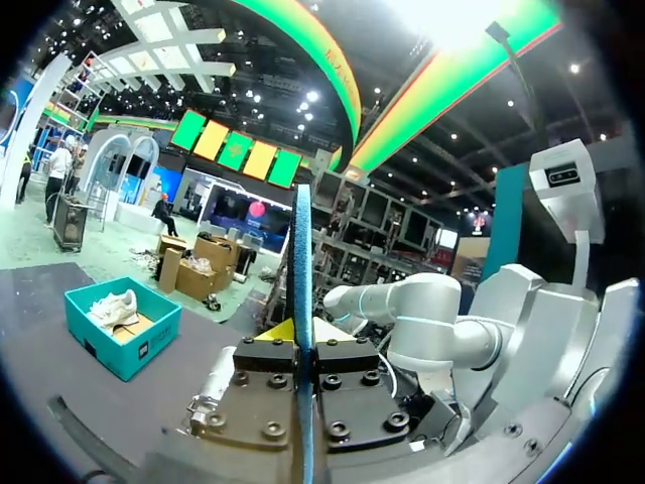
Give me the depth of the point at [413, 95]. -> approximately 324 cm
Give me the depth of the point at [196, 275]. -> approximately 251 cm
Give me the depth of the point at [396, 310]. -> approximately 37 cm
Give me the depth of the point at [219, 322]. -> approximately 231 cm
Give me the depth of the point at [162, 241]. -> approximately 304 cm
